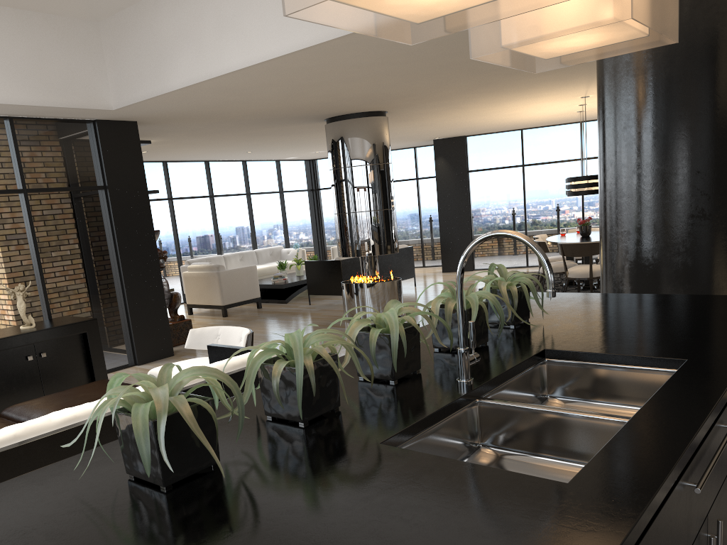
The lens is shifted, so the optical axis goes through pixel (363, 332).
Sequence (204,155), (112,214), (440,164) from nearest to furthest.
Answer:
(112,214) < (204,155) < (440,164)

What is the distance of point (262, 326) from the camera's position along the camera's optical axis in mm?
9008

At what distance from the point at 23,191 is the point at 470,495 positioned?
6.47 m

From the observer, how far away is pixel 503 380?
5.95ft

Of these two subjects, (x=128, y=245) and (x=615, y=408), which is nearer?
(x=615, y=408)

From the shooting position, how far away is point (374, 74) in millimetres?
5745

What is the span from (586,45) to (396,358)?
1.45 meters

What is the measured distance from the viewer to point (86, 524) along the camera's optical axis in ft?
3.69

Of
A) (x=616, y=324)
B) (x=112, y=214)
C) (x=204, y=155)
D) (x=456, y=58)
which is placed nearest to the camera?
(x=616, y=324)

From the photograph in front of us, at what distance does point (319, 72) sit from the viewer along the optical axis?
5463 millimetres

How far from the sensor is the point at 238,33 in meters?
4.97

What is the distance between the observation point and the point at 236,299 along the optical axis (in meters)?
10.3

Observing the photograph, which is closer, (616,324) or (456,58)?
(616,324)

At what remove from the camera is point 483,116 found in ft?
31.7

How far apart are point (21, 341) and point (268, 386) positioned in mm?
4902

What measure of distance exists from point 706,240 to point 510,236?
8.76 ft

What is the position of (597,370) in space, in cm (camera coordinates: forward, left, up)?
(194, -72, -12)

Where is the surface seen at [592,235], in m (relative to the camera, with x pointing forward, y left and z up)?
(9.72, -3.55, 1.50)

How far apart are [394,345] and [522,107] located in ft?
27.5

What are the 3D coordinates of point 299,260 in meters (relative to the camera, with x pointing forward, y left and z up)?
(12.01, 1.22, 1.38)

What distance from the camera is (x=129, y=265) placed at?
710cm

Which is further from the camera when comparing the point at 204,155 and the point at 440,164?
the point at 440,164

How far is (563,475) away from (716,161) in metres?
2.85
